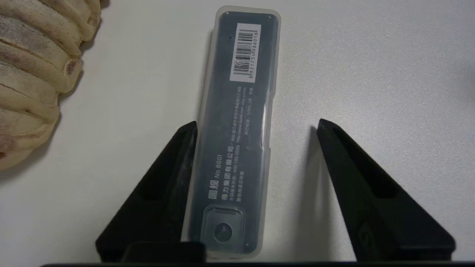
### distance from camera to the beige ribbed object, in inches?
Estimated at 4.4 in.

